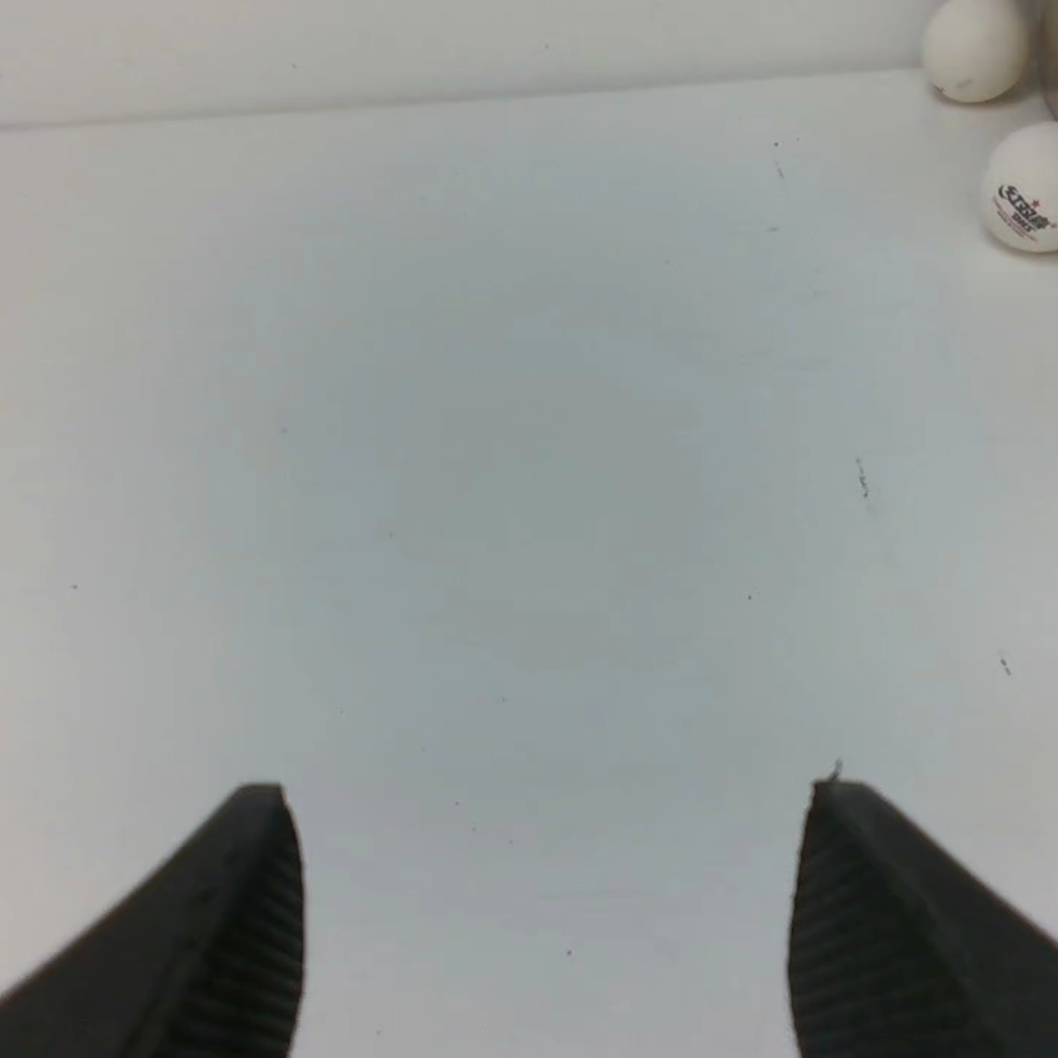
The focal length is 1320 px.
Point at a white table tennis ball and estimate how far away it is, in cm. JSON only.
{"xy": [1046, 193], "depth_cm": 41.2}
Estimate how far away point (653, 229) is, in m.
0.47
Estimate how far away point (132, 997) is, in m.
0.08
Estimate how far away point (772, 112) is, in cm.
52.6
